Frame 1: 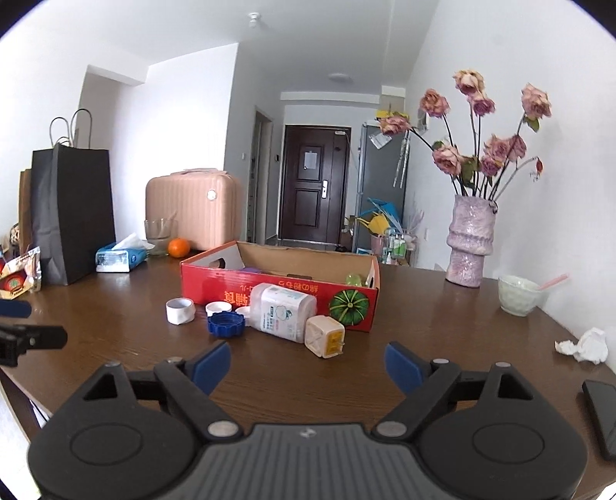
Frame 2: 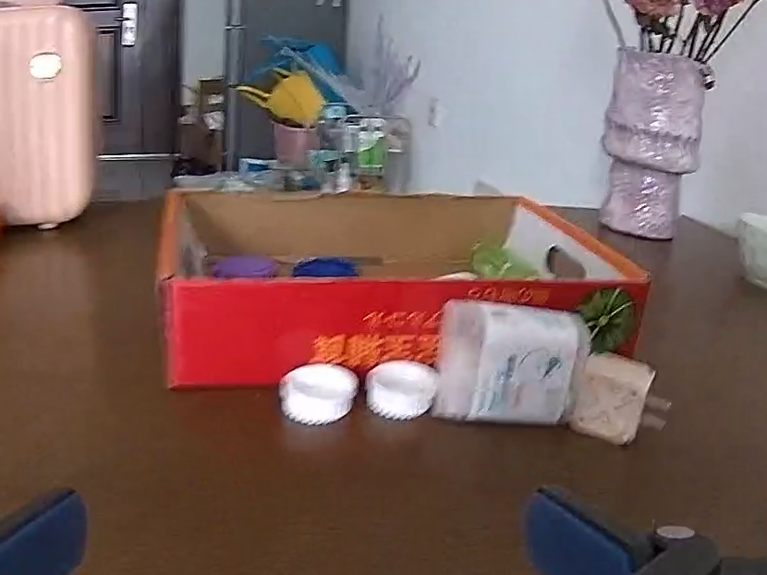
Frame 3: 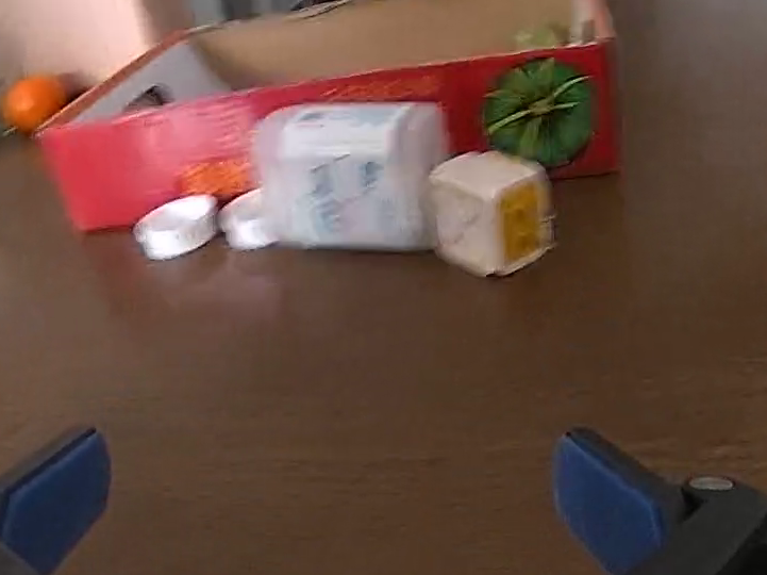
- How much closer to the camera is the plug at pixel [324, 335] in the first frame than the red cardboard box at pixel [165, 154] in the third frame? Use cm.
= 9.7
